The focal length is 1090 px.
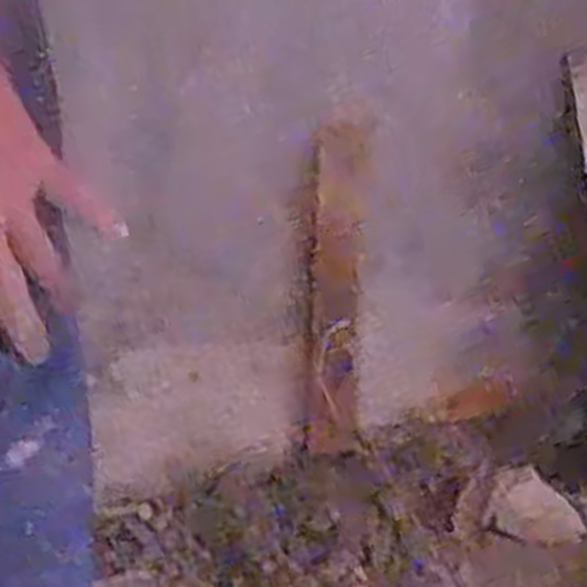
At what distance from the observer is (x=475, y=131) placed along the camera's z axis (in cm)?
87.8

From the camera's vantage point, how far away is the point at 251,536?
86.5 cm

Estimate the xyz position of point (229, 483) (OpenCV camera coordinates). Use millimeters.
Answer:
(-54, 160, 907)

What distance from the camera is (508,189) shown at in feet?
2.93

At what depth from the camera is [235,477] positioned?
2.985 ft

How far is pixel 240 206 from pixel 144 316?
4.79 inches

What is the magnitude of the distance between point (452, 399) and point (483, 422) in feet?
0.11

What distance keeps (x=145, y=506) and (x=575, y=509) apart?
1.176 ft

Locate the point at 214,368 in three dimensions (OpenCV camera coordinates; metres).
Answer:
(-0.064, 0.061, 0.884)

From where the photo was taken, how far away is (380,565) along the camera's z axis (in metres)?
0.83

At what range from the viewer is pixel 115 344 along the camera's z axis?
2.881 ft

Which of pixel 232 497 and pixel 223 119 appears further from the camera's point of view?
pixel 232 497

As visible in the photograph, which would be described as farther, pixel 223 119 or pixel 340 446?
pixel 340 446

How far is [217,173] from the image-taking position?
0.82 metres

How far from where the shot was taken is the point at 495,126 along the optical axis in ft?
2.88

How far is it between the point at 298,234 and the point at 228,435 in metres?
0.18

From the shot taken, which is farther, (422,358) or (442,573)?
(422,358)

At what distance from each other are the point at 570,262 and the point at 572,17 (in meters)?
0.19

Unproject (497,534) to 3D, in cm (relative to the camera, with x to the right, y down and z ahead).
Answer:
(16.5, 19.6, 86.6)

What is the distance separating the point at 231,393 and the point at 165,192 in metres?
0.18

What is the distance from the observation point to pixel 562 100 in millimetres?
869
